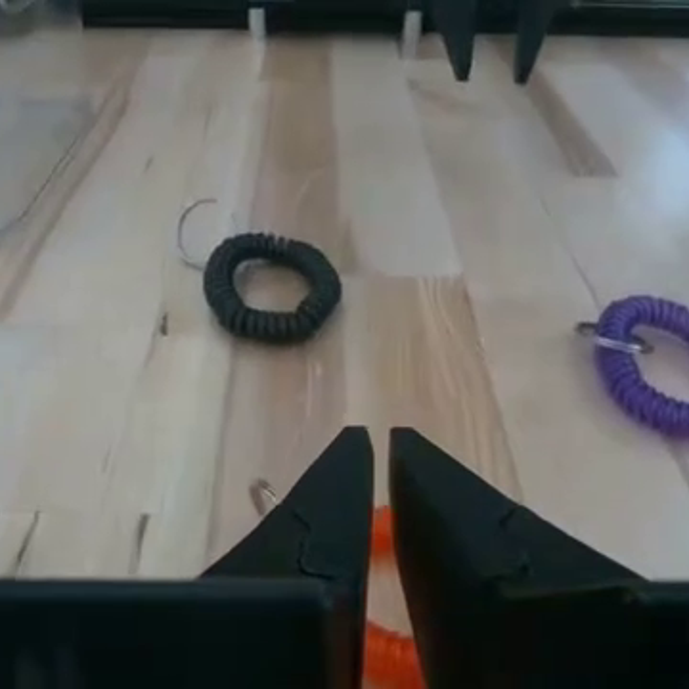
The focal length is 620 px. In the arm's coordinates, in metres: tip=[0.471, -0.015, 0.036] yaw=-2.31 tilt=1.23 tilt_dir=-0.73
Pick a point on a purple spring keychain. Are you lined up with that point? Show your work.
Purple spring keychain: pixel (686, 420)
Going straight down, the gripper lands at: (377, 589)
Error right in the image: about 0.086 m
Error up in the image: about 0.045 m
Image right, in the arm's axes = (cos(yaw), sin(yaw)) = (cos(-2.31), sin(-2.31)) = (-0.674, -0.739)
Image up, in the arm's axes = (-sin(yaw), cos(yaw)) = (0.739, -0.674)
Move = error right * image right + error up * image up = 0.086 * (-0.674, -0.739) + 0.045 * (0.739, -0.674) = (-0.025, -0.094) m
New position = tip + move = (0.471, -0.015) + (-0.025, -0.094) = (0.446, -0.109) m
Distance to move = sqrt((-0.025)^2 + (-0.094)^2) = 0.097 m
Lined up (within 0.02 m)? 0.097 >= 0.02, so no
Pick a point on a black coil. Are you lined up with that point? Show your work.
Black coil: pixel (268, 326)
Going straight down, the gripper lands at: (377, 589)
Error right in the image: about -0.029 m
Error up in the image: about 0.081 m
Image right, in the arm's axes = (cos(yaw), sin(yaw)) = (cos(-2.31), sin(-2.31)) = (-0.674, -0.739)
Image up, in the arm's axes = (-sin(yaw), cos(yaw)) = (0.739, -0.674)
Move = error right * image right + error up * image up = -0.029 * (-0.674, -0.739) + 0.081 * (0.739, -0.674) = (0.079, -0.033) m
New position = tip + move = (0.471, -0.015) + (0.079, -0.033) = (0.550, -0.048) m
Distance to move = sqrt(0.079^2 + (-0.033)^2) = 0.086 m
Lined up (within 0.02 m)? 0.086 >= 0.02, so no
